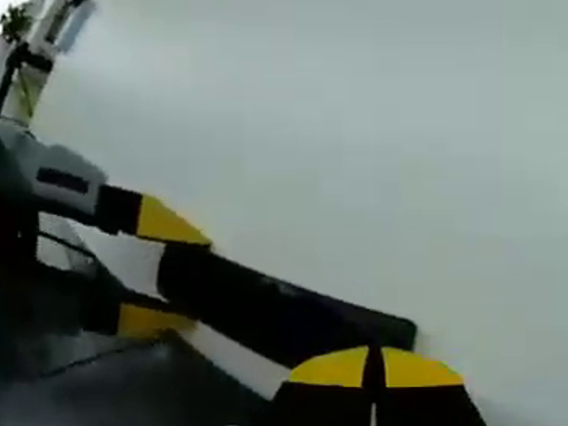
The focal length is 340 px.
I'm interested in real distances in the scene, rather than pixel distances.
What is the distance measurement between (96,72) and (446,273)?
0.460 m

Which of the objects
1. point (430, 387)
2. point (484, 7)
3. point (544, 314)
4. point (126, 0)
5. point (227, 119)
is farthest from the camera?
point (126, 0)

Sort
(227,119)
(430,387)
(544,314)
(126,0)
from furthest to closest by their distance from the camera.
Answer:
(126,0)
(227,119)
(544,314)
(430,387)

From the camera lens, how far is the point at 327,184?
0.163 metres

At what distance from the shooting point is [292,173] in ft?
0.574

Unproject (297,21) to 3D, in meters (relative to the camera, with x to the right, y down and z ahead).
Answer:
(0.003, -0.122, 0.198)

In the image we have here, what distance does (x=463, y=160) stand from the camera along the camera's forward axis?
0.424ft

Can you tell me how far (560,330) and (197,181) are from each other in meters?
0.208

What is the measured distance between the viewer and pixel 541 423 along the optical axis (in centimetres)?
9.1

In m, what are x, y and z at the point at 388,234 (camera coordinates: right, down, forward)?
(0.044, 0.010, 0.142)

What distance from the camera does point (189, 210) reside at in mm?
211

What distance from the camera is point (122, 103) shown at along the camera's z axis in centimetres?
30.4

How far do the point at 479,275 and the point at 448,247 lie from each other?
17mm

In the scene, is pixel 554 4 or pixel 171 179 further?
pixel 171 179

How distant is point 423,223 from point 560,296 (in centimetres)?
6.6

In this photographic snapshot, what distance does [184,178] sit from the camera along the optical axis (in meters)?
0.221

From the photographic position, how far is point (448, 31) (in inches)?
5.57

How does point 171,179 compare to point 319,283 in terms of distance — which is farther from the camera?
point 171,179

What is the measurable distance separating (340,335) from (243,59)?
0.182m

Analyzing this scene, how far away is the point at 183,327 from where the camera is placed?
18.3cm

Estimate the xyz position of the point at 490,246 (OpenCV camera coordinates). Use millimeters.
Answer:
(80, 15, 117)

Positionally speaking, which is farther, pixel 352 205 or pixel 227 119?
pixel 227 119

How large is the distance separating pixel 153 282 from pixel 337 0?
216 millimetres
